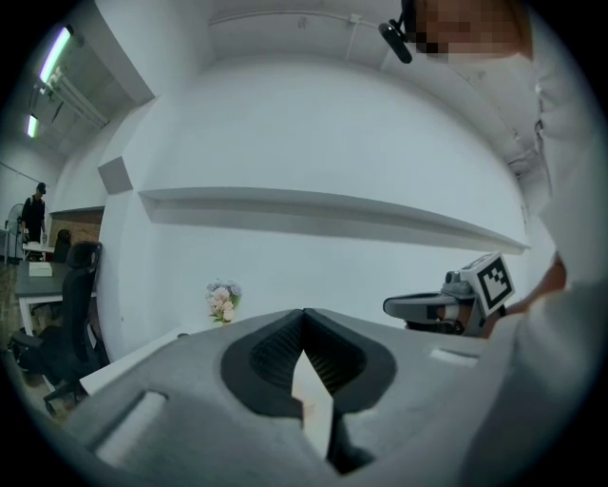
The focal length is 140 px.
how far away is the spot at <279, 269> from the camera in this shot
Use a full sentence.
The spot at <279, 269> appears at a camera distance of 69.1 cm.
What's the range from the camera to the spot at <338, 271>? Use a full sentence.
The spot at <338, 271> has a depth from the camera of 70.7 cm.
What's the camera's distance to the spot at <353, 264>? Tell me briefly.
The camera depth at the spot at <353, 264> is 71.6 cm.
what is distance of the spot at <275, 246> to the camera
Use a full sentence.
The spot at <275, 246> has a depth from the camera of 70.5 cm.
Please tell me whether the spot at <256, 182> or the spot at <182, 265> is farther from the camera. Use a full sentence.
Of the spot at <256, 182> and the spot at <182, 265>, the camera is farther from the spot at <182, 265>.
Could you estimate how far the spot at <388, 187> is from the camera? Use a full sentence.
The z-distance from the camera to the spot at <388, 187> is 60.3 cm.
